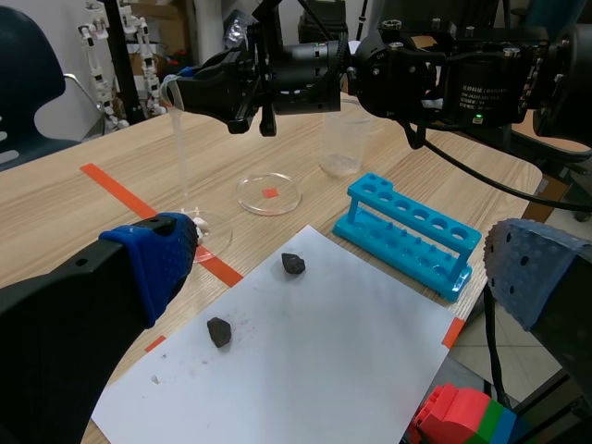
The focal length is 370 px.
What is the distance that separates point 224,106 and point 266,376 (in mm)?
238

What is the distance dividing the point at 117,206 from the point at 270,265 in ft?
0.76

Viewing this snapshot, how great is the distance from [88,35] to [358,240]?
5.295 ft

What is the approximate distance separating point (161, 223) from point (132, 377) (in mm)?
276

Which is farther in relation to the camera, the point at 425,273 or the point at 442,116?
the point at 425,273

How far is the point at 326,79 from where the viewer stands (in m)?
0.28

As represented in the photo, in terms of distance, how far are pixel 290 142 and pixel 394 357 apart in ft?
1.40

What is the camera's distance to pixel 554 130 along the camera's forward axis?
0.842 feet

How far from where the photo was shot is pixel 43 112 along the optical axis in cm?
153.6

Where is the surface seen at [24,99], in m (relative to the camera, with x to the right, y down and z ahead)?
(-0.719, -0.338, 0.941)

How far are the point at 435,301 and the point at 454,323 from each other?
0.03m

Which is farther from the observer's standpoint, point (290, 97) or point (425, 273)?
point (425, 273)

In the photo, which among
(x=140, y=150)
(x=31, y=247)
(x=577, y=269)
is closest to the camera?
(x=577, y=269)

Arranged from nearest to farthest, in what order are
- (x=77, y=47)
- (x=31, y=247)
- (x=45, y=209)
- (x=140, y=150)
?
1. (x=31, y=247)
2. (x=45, y=209)
3. (x=140, y=150)
4. (x=77, y=47)

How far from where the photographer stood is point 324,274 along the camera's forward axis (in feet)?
1.40

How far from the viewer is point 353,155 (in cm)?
56.5

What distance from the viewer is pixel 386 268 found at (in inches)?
17.45

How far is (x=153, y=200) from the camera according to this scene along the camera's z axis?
0.51 meters

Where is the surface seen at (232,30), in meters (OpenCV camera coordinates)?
(-0.400, -1.192, 2.164)

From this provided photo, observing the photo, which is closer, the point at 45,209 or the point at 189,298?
the point at 189,298

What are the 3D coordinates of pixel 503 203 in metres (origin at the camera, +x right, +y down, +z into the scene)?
(0.323, -0.039, 0.571)

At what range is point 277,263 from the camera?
1.429 ft

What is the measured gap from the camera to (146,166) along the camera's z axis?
0.56 meters
